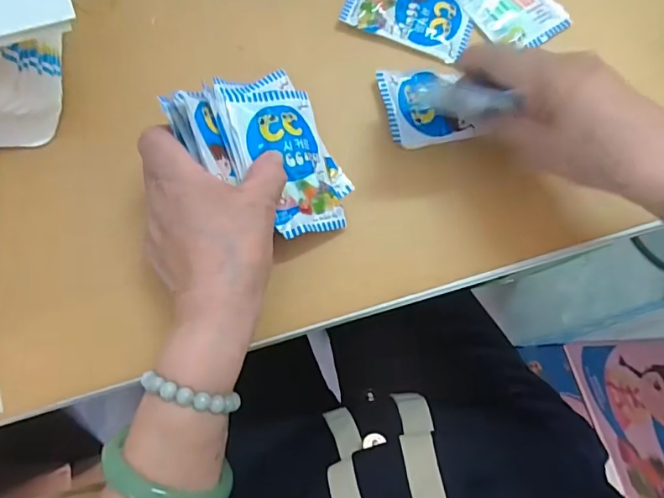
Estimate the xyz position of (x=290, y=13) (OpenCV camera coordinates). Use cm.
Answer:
(-3.5, -19.7, 40.7)

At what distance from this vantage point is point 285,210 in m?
0.328

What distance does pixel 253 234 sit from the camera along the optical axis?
0.281 m

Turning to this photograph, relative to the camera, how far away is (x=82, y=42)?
1.208 ft

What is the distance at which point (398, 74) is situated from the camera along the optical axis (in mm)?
379

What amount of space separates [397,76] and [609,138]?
0.532 feet

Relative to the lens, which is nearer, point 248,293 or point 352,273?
point 248,293

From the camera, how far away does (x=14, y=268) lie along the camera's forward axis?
34.6cm

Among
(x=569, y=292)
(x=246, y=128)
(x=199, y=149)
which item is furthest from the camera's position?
(x=569, y=292)

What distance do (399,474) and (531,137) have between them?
9.10 inches

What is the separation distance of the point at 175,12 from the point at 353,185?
0.691 feet

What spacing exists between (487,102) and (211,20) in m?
0.239

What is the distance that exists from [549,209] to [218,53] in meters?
0.286

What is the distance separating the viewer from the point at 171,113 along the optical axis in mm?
296

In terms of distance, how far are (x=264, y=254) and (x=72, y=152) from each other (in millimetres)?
198

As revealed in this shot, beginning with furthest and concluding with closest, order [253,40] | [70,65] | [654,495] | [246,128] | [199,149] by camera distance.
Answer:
1. [654,495]
2. [253,40]
3. [70,65]
4. [246,128]
5. [199,149]

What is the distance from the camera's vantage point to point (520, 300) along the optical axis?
1.016 meters

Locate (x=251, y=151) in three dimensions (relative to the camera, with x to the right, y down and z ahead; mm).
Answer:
(-54, -65, 324)

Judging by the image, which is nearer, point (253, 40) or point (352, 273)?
point (352, 273)

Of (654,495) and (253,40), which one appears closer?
(253,40)

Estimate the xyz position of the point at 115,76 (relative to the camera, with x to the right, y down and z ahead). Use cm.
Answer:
(-17.1, -13.7, 37.8)

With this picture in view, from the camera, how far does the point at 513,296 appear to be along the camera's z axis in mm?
1019

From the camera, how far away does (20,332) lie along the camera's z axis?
34.2 cm
